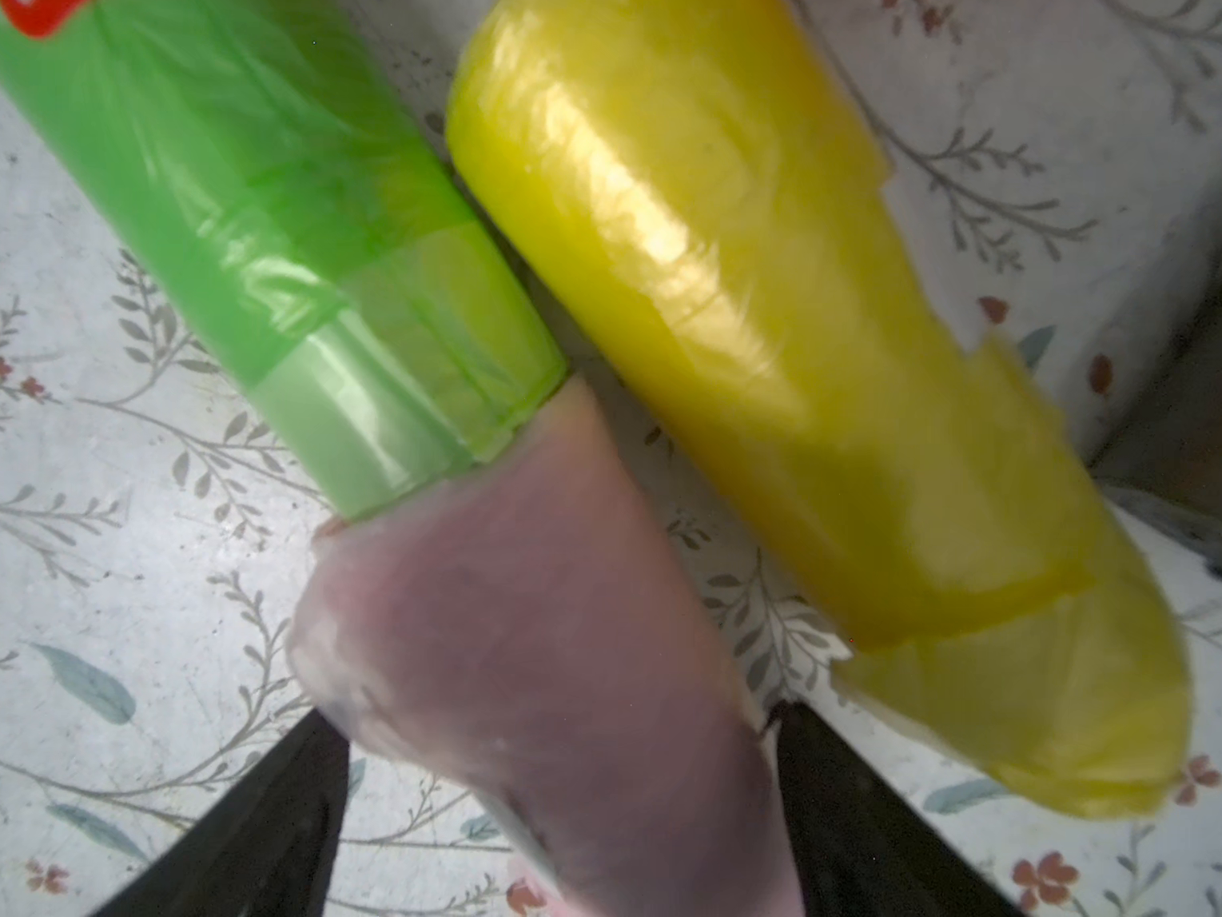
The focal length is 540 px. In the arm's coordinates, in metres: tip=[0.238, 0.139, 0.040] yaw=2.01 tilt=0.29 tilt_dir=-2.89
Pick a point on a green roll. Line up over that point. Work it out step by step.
Green roll: at (205, 95)
Spot straight below the gripper: (564, 631)
Error right in the picture ≈ -0.044 m
Error up in the picture ≈ 0.092 m
Picture right, in the arm's axes = (cos(yaw), sin(yaw)) = (cos(2.01), sin(2.01)) = (-0.425, 0.905)
Picture up, in the arm's axes = (-sin(yaw), cos(yaw)) = (-0.905, -0.425)
Move = error right * picture right + error up * picture up = -0.044 * (-0.425, 0.905) + 0.092 * (-0.905, -0.425) = (-0.065, -0.079) m
Target = tip + move = (0.238, 0.139) + (-0.065, -0.079) = (0.173, 0.060) m
Distance to move = sqrt((-0.065)^2 + (-0.079)^2) = 0.102 m
Lined up to begin with (within 0.02 m)? 0.102 >= 0.02, so no
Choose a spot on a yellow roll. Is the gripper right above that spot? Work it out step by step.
Yellow roll: at (669, 159)
Spot straight below the gripper: (564, 631)
Error right in the picture ≈ 0.010 m
Error up in the picture ≈ 0.086 m
Picture right, in the arm's axes = (cos(yaw), sin(yaw)) = (cos(2.01), sin(2.01)) = (-0.425, 0.905)
Picture up, in the arm's axes = (-sin(yaw), cos(yaw)) = (-0.905, -0.425)
Move = error right * picture right + error up * picture up = 0.010 * (-0.425, 0.905) + 0.086 * (-0.905, -0.425) = (-0.082, -0.027) m
Target = tip + move = (0.238, 0.139) + (-0.082, -0.027) = (0.156, 0.112) m
Distance to move = sqrt((-0.082)^2 + (-0.027)^2) = 0.086 m
Lined up (within 0.02 m)? 0.086 >= 0.02, so no
